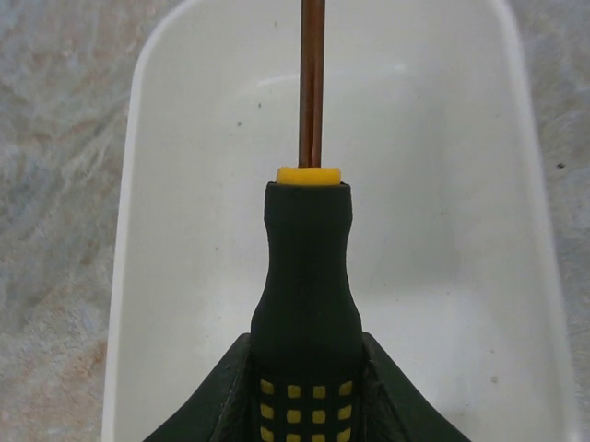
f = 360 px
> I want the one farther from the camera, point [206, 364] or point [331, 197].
point [206, 364]
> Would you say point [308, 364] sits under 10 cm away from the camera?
yes
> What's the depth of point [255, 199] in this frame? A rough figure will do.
21 cm
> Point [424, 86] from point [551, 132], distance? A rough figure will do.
7 cm
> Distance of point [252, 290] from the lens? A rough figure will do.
20 cm
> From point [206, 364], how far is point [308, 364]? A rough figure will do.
14 cm
